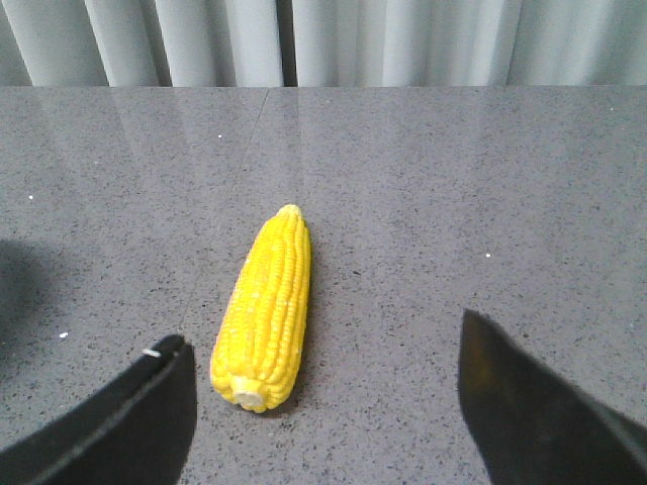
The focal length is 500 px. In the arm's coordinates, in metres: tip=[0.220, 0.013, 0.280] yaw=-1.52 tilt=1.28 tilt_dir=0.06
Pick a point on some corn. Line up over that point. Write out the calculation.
Corn: pixel (257, 351)
Where the gripper would land: below the picture
Error right in the picture ≈ -0.048 m
Error up in the picture ≈ 0.105 m
Picture right, in the arm's axes = (cos(yaw), sin(yaw)) = (cos(-1.52), sin(-1.52)) = (0.051, -0.999)
Picture up, in the arm's axes = (-sin(yaw), cos(yaw)) = (0.999, 0.051)
Move = error right × picture right + error up × picture up = -0.048 × (0.051, -0.999) + 0.105 × (0.999, 0.051) = (0.102, 0.053) m
Goal = tip + move = (0.220, 0.013) + (0.102, 0.053) = (0.322, 0.066) m
Length of the move = √(0.102² + 0.053²) = 0.115 m
Lined up before moving (within 0.02 m)? 0.115 ≥ 0.02, so no
